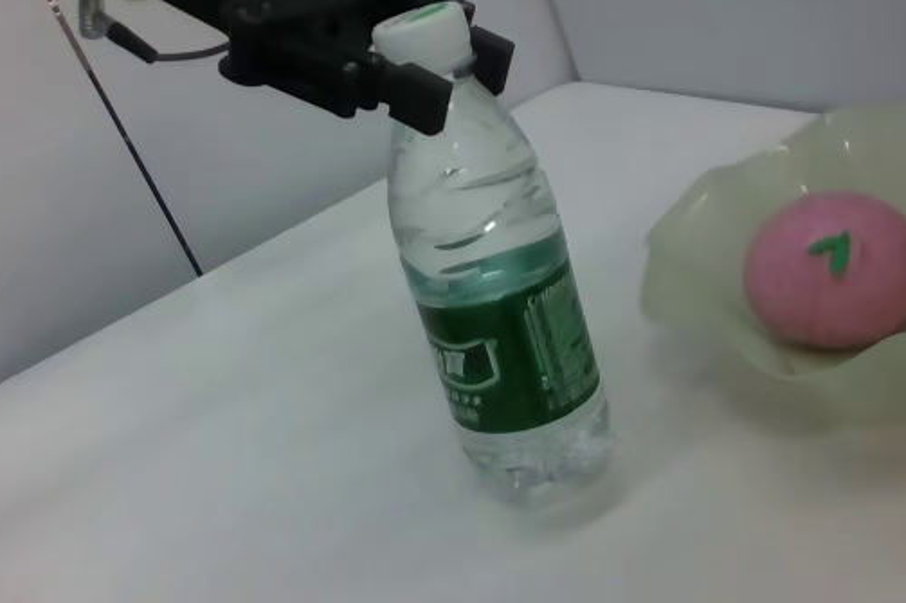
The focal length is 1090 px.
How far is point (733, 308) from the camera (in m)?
0.456
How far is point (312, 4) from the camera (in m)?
0.363
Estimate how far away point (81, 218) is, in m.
0.834
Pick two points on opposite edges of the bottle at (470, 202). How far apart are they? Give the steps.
Actual size ≈ 18.6 cm
Endpoints: (417, 9), (548, 486)
Size in pixels = √((548 - 417)² + (486 - 9)²) = 495 px
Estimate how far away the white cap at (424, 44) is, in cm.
36.7
